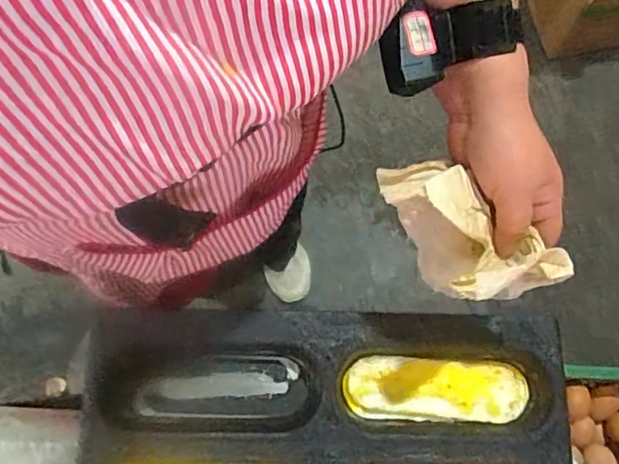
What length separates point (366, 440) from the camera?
0.462 meters

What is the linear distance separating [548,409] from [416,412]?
112mm

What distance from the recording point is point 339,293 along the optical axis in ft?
4.153

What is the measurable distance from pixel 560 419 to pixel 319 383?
0.208 m

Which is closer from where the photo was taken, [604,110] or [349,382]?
[349,382]

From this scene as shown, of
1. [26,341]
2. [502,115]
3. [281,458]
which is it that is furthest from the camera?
[26,341]

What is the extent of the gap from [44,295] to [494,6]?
1.151m

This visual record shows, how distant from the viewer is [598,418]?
30.44 inches

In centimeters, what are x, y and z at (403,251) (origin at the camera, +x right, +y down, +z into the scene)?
(22.2, 4.6, 132.4)

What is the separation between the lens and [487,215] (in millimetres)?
389

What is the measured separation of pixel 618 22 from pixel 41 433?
5.057 feet

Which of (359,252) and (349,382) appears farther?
(359,252)

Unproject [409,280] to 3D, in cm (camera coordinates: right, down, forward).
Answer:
(23.0, 11.2, 130.0)

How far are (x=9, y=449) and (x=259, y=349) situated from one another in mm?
236

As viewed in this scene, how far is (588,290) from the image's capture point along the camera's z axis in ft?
4.563

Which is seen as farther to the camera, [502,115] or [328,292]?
[328,292]

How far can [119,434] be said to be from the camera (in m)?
0.469

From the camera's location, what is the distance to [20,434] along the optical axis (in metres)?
0.501

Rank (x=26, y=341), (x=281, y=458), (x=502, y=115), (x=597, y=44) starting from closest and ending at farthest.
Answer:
1. (x=502, y=115)
2. (x=281, y=458)
3. (x=26, y=341)
4. (x=597, y=44)

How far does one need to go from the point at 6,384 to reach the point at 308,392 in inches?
37.98

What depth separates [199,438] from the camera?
0.474 meters

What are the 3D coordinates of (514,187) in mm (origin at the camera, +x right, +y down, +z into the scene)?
(135, -29, 368)

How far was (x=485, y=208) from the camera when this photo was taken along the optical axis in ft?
1.275
